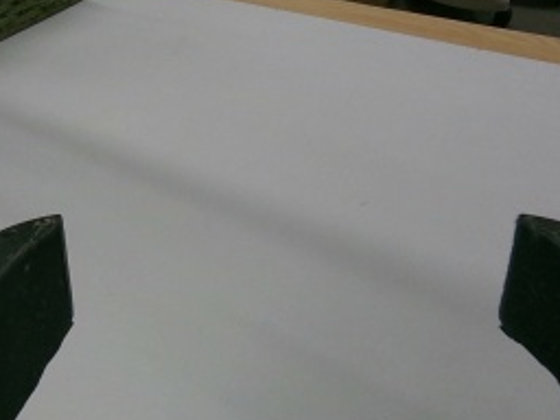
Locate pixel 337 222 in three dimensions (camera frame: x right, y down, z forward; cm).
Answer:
(3.2, 0.7, 27.5)

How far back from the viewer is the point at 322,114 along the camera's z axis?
35.0 centimetres

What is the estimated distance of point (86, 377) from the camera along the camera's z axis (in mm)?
208

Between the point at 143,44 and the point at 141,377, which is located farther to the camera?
the point at 143,44

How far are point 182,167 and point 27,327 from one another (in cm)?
24.4

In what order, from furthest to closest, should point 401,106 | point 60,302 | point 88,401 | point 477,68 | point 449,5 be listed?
point 449,5, point 477,68, point 401,106, point 88,401, point 60,302

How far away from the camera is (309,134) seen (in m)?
0.335

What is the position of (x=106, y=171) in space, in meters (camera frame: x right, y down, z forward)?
(-0.116, -0.026, 0.309)

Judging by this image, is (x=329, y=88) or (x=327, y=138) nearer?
(x=327, y=138)

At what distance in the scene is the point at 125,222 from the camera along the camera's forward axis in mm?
276

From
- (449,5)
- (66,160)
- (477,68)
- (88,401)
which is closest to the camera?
(88,401)

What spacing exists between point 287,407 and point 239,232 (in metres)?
0.102

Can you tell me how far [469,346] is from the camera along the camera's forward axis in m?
0.220

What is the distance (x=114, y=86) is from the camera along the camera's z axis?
38.8cm

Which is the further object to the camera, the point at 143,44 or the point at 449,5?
the point at 449,5

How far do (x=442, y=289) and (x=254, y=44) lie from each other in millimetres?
289

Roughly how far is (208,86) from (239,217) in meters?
0.153

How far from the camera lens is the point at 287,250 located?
260 mm

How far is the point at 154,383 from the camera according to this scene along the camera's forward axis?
0.207m

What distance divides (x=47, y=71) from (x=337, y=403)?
1.228 ft

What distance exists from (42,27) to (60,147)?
22.9 centimetres

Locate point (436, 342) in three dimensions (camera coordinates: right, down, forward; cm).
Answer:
(7.0, 6.0, 22.1)

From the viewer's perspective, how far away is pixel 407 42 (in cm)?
42.5
